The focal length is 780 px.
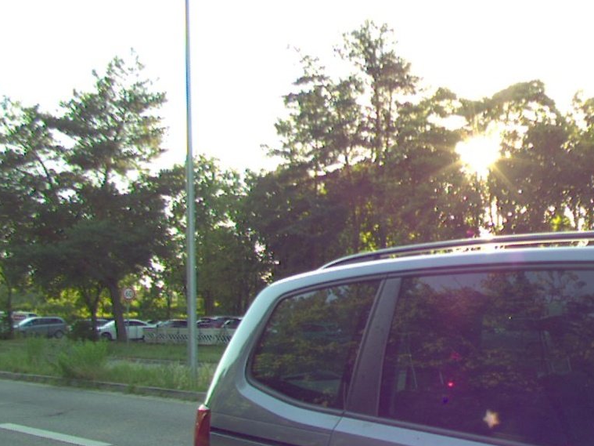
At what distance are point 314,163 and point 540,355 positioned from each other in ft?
173

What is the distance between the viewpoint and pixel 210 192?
225 feet

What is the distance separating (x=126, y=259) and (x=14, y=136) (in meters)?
7.72

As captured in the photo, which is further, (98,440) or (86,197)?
(86,197)

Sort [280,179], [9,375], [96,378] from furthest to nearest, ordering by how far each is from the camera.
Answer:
[280,179] → [9,375] → [96,378]

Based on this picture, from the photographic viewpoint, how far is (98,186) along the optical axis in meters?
42.8

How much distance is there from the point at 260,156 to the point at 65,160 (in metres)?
16.4

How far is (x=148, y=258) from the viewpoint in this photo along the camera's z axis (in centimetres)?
4275

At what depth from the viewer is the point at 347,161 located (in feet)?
168

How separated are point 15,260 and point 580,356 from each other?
40.1 m

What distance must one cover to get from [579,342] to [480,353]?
372 millimetres

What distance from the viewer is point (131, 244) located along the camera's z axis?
40.3 meters

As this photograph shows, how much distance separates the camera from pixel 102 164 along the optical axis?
42183mm

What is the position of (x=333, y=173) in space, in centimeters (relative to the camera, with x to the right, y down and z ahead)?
(257, -317, 5282)

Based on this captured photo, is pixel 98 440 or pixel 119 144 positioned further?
pixel 119 144

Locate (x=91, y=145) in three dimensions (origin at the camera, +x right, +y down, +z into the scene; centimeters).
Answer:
(-1011, -368, 4336)

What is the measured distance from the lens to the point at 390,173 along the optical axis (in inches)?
1907

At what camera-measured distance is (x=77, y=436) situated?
405 inches

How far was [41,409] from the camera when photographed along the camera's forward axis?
13571 mm

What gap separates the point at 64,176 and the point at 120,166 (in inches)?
112

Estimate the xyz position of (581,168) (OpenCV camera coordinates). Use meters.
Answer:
(17.15, -3.37, 45.66)

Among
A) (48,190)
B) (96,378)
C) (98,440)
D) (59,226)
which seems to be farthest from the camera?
(48,190)

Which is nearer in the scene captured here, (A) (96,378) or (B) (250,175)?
(A) (96,378)
